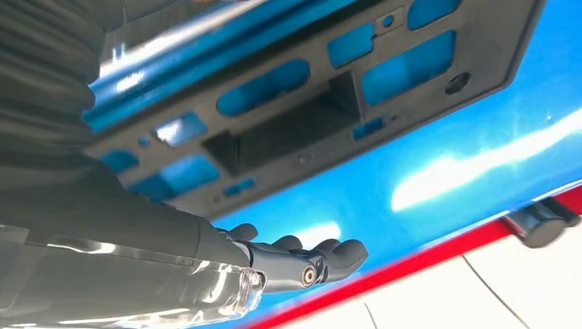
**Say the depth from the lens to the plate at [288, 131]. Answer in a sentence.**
The image puts the plate at [288, 131] at a depth of 33.9 centimeters.

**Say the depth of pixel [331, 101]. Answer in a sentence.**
The image puts pixel [331, 101] at a depth of 33.6 centimeters.

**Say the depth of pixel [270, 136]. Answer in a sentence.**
The image puts pixel [270, 136] at a depth of 33.9 centimeters.

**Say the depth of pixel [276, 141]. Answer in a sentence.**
The image puts pixel [276, 141] at a depth of 33.8 centimeters.

